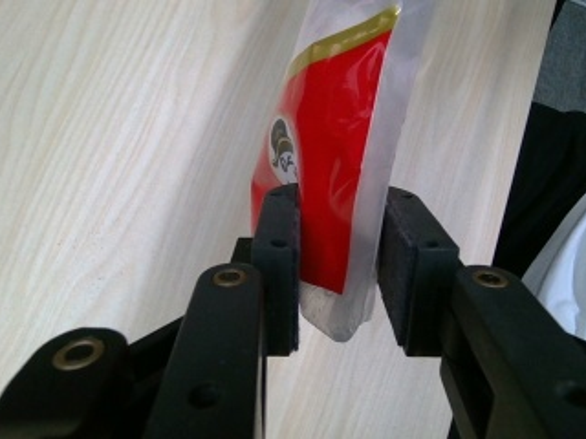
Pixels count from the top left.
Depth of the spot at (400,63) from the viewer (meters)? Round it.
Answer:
I'd say 0.09 meters.
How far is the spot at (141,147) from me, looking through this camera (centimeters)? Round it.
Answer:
Around 29 centimeters.
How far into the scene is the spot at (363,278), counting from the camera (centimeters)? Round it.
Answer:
10 centimeters, roughly.
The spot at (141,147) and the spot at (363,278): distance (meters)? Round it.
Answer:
That's roughly 0.24 meters.
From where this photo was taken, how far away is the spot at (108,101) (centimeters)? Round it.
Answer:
That's 30 centimeters.
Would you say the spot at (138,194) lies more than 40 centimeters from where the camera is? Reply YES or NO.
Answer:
NO
